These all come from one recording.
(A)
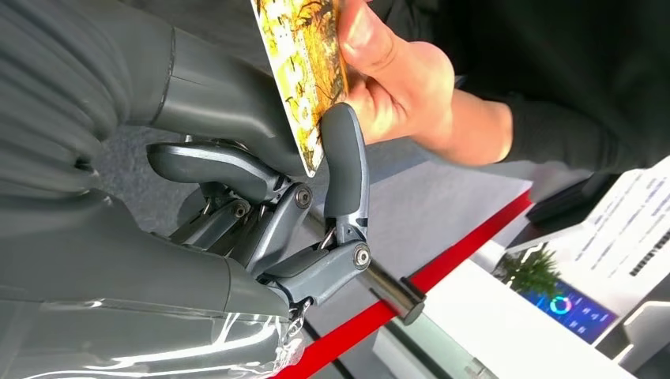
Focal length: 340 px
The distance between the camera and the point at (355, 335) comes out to sixty centimetres.
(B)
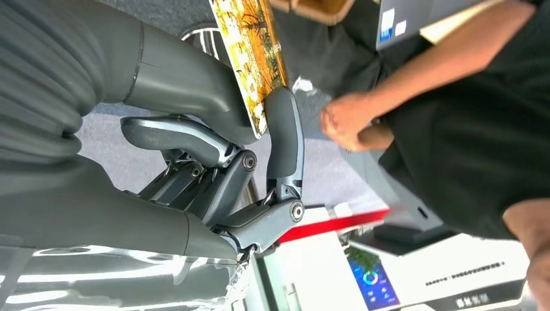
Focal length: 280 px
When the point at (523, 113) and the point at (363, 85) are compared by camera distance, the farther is the point at (363, 85).
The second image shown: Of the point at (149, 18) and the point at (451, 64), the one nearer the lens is the point at (451, 64).
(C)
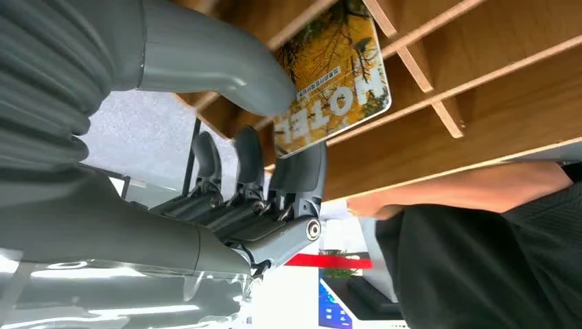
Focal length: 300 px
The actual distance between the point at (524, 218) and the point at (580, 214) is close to six centimetres.
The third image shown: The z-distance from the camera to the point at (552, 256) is forty-one centimetres.
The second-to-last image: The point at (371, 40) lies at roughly fifty-five centimetres from the camera.
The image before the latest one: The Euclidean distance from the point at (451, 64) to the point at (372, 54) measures sixteen centimetres.
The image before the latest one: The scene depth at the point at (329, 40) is fifty-five centimetres.
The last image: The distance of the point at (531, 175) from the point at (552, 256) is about twelve centimetres.
